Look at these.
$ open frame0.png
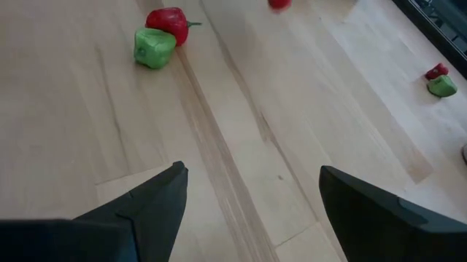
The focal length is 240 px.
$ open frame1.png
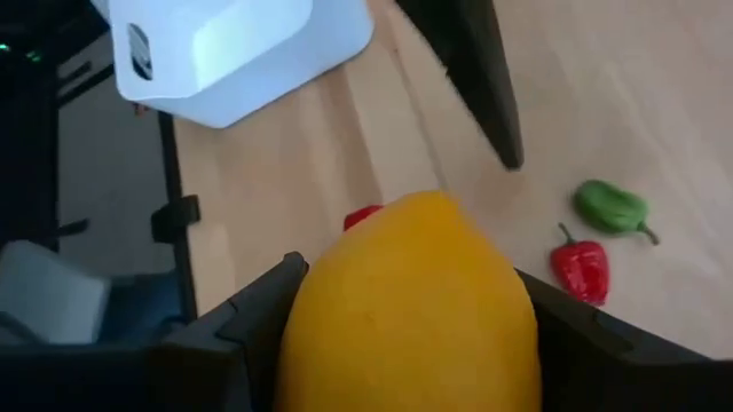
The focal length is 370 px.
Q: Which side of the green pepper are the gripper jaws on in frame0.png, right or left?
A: right
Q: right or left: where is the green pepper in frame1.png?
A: right
